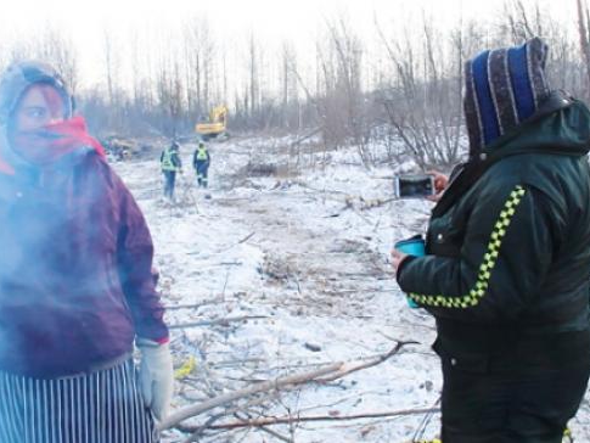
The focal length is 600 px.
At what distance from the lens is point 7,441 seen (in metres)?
1.77

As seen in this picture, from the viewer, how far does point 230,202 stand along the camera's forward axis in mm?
14386

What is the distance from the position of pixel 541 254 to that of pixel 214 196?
1437cm

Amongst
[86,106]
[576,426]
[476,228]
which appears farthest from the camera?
[86,106]

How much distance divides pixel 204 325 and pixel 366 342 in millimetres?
1403

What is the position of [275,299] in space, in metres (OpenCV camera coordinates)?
(-0.20, 0.81, 6.13)

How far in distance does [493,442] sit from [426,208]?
957 centimetres

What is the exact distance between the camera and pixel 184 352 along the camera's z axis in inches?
184

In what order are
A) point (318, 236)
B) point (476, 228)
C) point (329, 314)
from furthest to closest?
point (318, 236), point (329, 314), point (476, 228)

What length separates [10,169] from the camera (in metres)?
1.74

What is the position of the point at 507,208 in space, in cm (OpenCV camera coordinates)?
(54, -3, 152)

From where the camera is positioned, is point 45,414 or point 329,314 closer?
point 45,414

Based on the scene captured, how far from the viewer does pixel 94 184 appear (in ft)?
6.01

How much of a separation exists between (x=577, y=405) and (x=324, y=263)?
6279 millimetres

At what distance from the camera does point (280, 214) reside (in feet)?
40.1

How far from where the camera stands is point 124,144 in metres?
31.0

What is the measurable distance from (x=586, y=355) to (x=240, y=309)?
4114 millimetres

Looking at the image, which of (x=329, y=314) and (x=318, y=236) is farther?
(x=318, y=236)

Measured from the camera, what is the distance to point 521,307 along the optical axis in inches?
61.4

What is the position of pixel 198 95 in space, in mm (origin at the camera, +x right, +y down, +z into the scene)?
(-7675, -10057, 47508)

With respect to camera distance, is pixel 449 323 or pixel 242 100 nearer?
pixel 449 323

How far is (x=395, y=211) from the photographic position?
1115 centimetres

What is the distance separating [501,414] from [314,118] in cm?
2601
